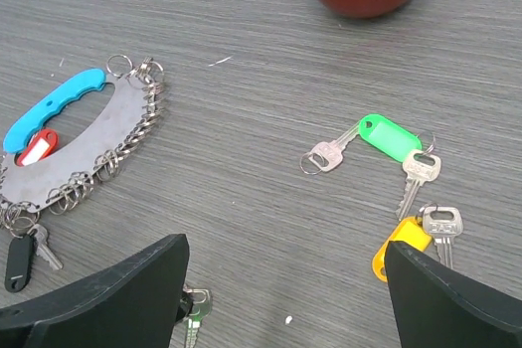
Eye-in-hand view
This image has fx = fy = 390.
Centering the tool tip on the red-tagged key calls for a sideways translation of 22 centimetres to the left.
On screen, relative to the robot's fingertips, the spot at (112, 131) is higher.
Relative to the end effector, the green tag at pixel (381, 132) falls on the right.
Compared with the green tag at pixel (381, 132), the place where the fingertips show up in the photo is lower.
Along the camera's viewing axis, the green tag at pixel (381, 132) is 28 centimetres out.
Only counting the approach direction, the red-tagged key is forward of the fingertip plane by 19 centimetres.
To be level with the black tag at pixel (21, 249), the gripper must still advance 9 centimetres.
